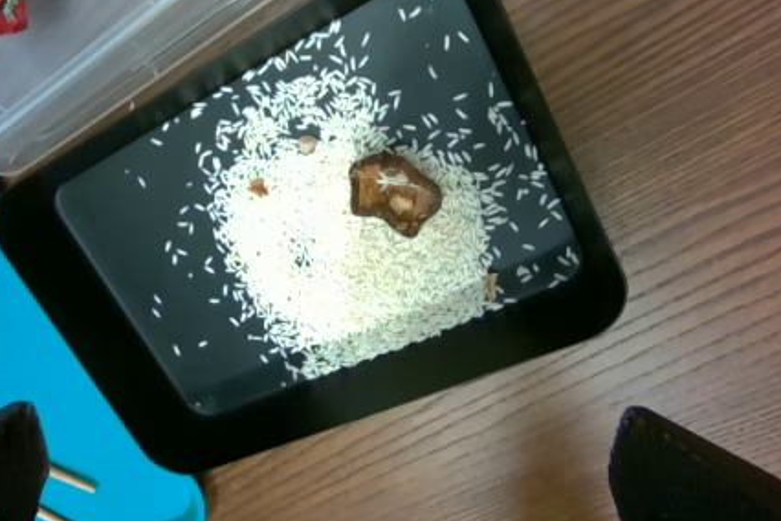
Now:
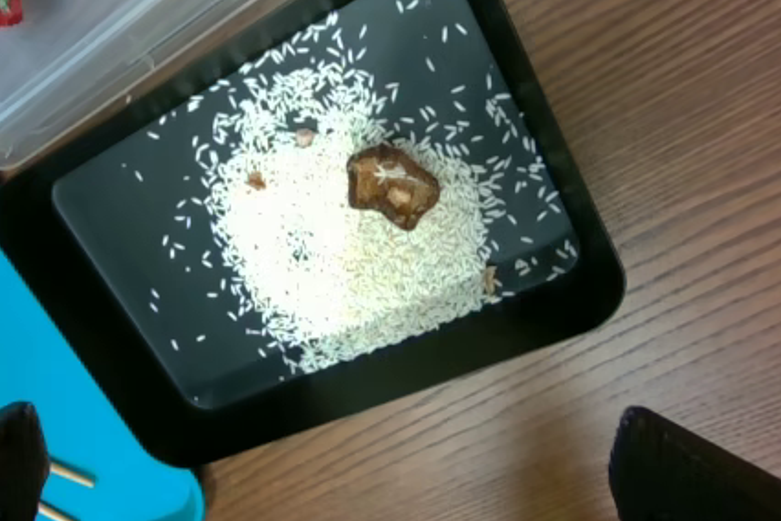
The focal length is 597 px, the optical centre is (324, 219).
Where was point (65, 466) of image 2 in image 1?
[66, 472]
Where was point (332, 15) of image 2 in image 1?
[335, 23]
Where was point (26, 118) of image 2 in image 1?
[30, 124]
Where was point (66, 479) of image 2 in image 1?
[67, 485]
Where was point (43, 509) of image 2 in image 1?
[43, 513]
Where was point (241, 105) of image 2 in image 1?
[244, 112]
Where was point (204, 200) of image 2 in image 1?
[207, 207]
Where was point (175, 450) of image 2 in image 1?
[176, 456]
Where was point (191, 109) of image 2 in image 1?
[194, 115]
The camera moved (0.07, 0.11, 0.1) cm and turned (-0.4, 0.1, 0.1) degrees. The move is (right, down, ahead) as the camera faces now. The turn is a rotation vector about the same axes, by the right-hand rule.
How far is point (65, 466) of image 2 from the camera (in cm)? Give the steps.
Same point in image 1: (66, 472)
Lens distortion: small
Corrected for the turn = (66, 472) rotated by (0.4, -0.1, -0.1) degrees = (66, 468)
Parallax in y = 468 − 466 = 2 px, too small to triangulate
Depth by eye ≈ 41.0 cm
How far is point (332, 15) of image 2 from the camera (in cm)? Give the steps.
Same point in image 1: (335, 23)
Lens distortion: small
Corrected for the turn = (335, 23) rotated by (0.4, -0.1, -0.1) degrees = (334, 18)
Parallax in y = 18 − 15 = 3 px, too small to triangulate
Depth by eye ≈ 27.5 cm
